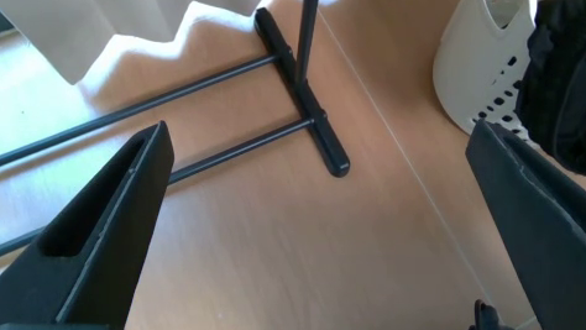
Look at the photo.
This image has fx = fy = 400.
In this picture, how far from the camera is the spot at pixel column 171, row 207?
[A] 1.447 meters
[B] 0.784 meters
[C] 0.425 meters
B
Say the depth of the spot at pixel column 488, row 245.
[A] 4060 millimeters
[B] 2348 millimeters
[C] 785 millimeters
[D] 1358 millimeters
C
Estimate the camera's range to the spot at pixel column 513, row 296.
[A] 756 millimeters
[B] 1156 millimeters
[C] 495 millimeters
A
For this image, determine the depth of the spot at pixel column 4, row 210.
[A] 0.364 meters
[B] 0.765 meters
B
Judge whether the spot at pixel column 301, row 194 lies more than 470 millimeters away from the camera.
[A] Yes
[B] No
A
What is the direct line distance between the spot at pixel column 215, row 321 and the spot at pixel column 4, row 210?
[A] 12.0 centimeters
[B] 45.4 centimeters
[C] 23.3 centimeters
B
